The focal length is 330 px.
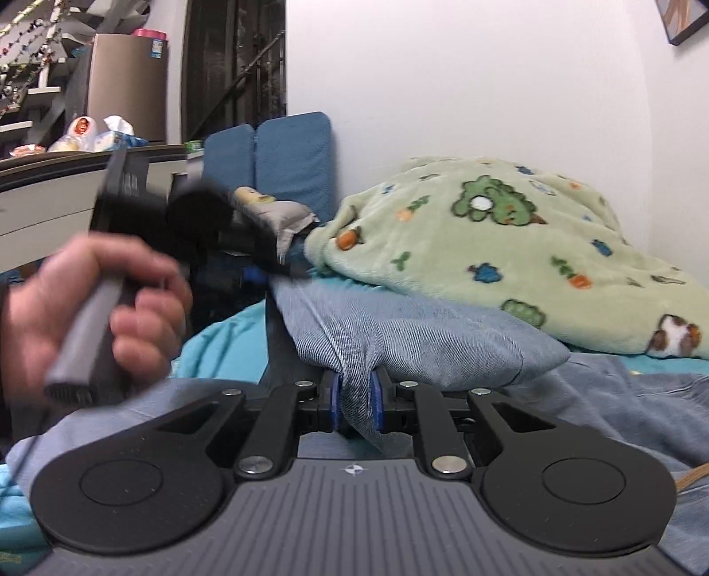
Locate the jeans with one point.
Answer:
(421, 341)

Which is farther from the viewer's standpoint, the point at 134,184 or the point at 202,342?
the point at 202,342

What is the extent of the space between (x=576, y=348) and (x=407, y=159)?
92.8 centimetres

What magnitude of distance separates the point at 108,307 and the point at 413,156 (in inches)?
45.47

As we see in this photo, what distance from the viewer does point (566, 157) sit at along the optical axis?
2.972 feet

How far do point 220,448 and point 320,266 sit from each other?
2.124 feet

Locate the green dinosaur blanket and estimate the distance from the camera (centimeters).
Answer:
(510, 247), 53.5 centimeters

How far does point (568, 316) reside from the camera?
41.7 cm

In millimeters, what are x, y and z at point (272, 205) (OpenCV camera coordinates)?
(-255, -255, 989)

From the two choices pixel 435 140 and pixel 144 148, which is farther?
pixel 435 140

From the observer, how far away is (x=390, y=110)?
3.608 feet

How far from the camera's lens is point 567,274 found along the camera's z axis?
1.557ft

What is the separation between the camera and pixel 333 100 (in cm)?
116.7

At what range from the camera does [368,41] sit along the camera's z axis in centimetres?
103.4

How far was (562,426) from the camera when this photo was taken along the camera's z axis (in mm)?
62

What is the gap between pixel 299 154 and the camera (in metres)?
1.205

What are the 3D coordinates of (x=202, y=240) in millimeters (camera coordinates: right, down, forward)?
(-103, -32, 207)

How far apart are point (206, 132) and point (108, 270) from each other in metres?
1.800

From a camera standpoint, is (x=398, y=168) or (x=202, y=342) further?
(x=398, y=168)
